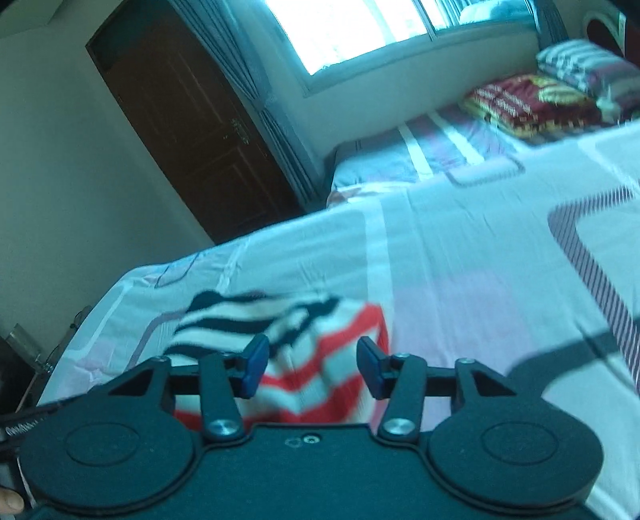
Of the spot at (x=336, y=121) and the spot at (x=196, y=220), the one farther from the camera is the spot at (x=196, y=220).
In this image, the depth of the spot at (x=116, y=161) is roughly 165 centimeters.
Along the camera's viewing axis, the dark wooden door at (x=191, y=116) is 166 centimeters out.
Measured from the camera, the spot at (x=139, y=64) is 141 centimeters away.
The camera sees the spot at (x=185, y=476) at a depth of 4 centimeters.
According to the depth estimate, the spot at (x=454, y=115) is 129 centimeters from the camera.
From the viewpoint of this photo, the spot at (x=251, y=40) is 130 centimeters away.
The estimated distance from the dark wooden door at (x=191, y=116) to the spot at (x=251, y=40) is 65 centimeters.
